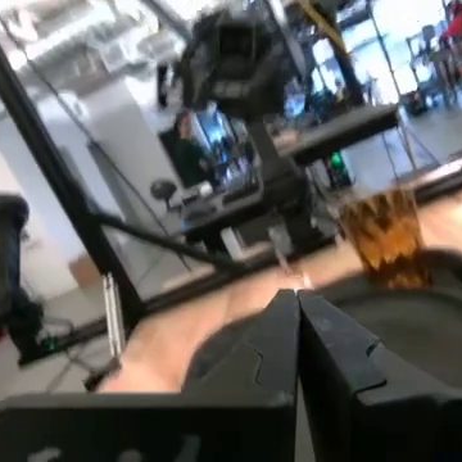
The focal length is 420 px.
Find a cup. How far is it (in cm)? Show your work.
Location: (385, 236)
Opposite edges: (354, 247), (420, 235)
Apparent span = sqrt((420 - 354)^2 + (247 - 235)^2) = 67 px
Real span: about 7.5 cm
Distance from the camera = focal length * real span / apparent span = 420 * 7.5 / 67 = 47.0 cm
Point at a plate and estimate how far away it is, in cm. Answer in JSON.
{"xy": [431, 335], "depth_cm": 38.9}
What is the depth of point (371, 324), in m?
0.449
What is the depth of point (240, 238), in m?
1.199
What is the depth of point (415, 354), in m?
0.377
